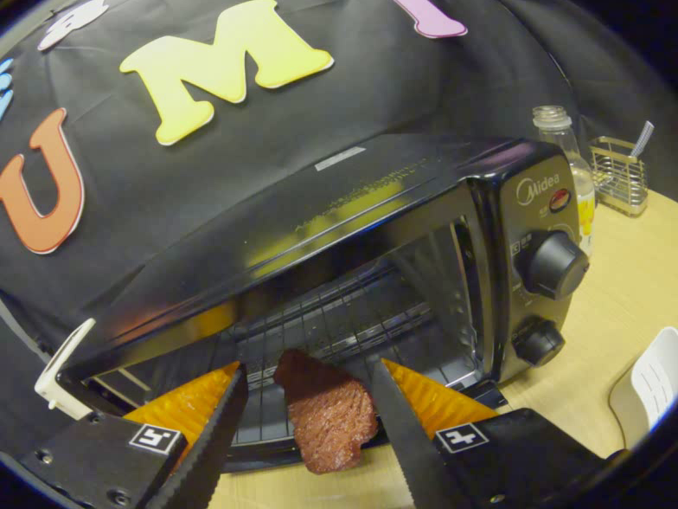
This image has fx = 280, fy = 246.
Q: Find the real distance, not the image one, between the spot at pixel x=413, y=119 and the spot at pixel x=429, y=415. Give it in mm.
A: 483 millimeters.
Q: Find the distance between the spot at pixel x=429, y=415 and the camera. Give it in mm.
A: 88 millimeters.
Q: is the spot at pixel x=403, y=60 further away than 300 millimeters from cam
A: Yes.
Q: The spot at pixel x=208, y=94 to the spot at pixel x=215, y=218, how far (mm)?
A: 251 millimeters.
